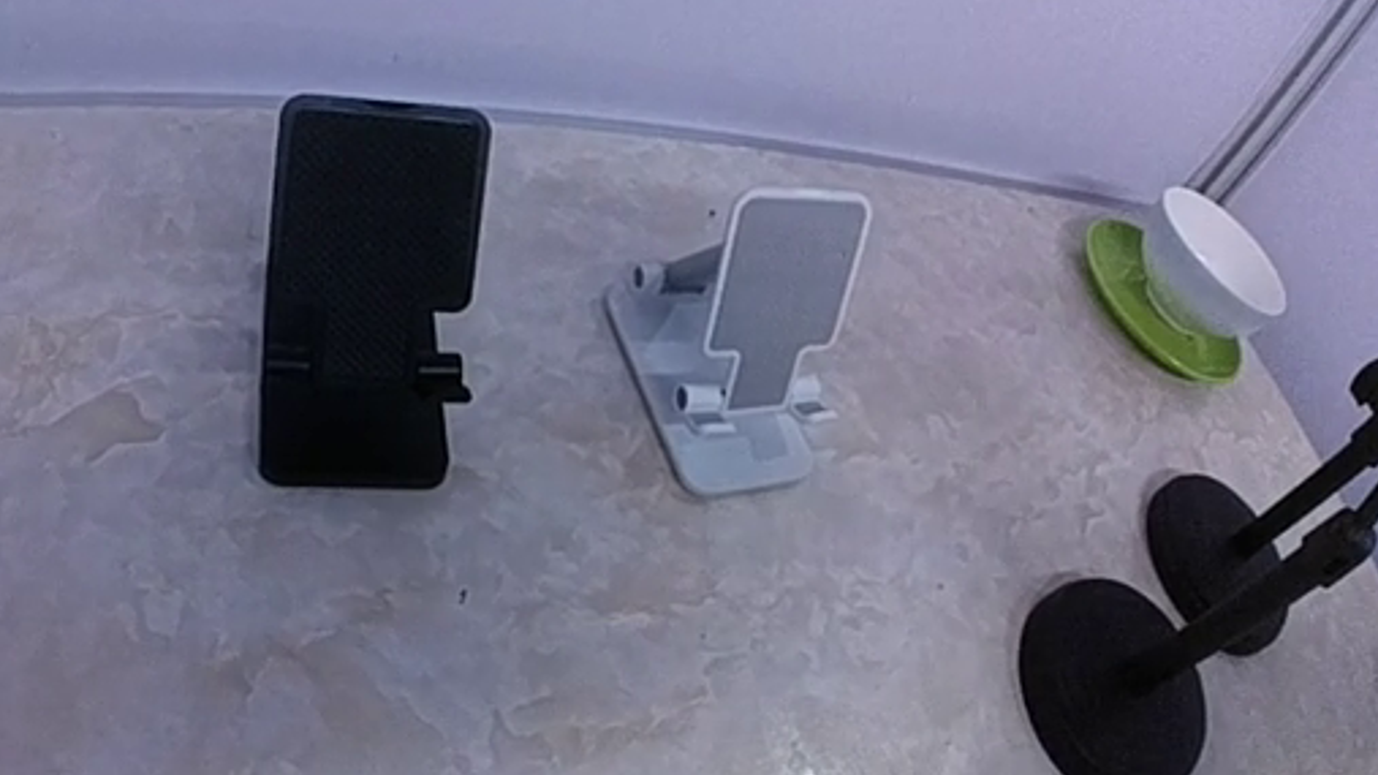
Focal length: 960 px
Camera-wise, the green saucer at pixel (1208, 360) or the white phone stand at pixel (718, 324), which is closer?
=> The white phone stand.
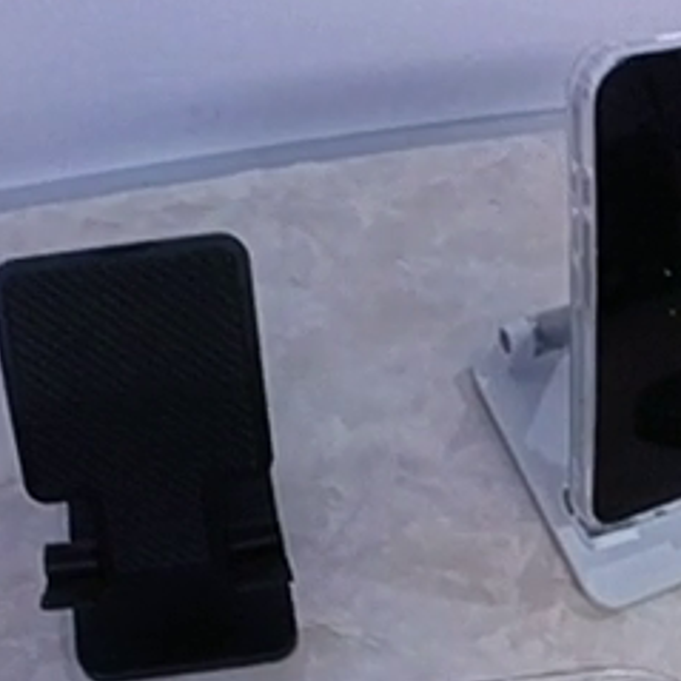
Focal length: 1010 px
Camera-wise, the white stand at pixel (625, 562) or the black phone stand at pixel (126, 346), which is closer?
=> The black phone stand.
